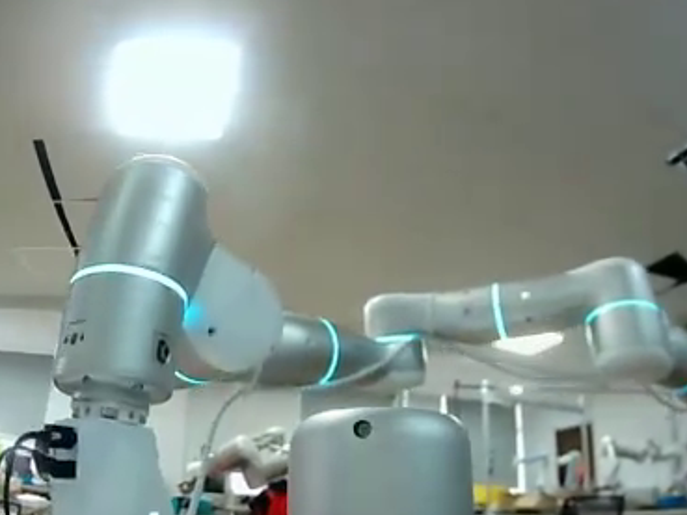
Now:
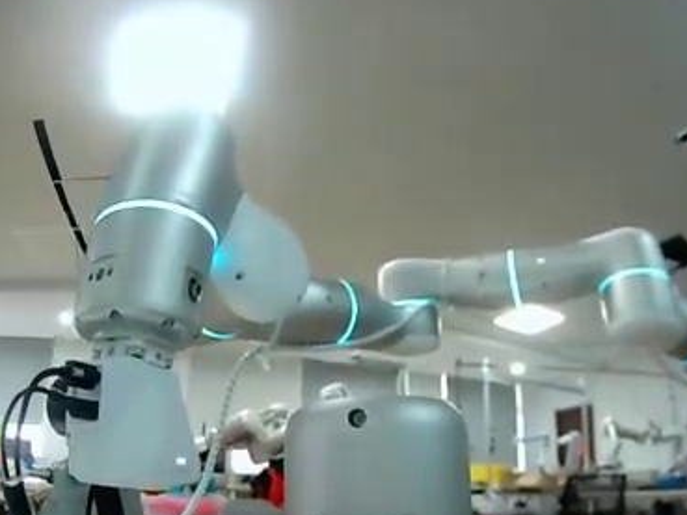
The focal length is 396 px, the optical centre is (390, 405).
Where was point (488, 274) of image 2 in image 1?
[473, 309]
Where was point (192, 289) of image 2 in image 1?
[161, 351]
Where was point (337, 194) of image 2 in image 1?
[334, 218]
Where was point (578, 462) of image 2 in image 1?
[577, 482]
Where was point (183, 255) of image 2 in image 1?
[151, 319]
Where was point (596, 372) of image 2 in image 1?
[595, 392]
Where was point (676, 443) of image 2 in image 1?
[675, 461]
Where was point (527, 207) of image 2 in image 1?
[523, 229]
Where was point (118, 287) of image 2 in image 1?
[90, 352]
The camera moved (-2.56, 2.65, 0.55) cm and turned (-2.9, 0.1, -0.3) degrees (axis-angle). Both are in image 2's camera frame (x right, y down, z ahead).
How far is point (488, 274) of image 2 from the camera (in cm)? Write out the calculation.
Same point in image 1: (473, 309)
Lens distortion: too large to triangulate
Depth: about 59.8 cm
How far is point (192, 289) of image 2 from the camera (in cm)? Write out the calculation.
Same point in image 1: (161, 351)
Lens distortion: too large to triangulate
Depth: about 22.5 cm
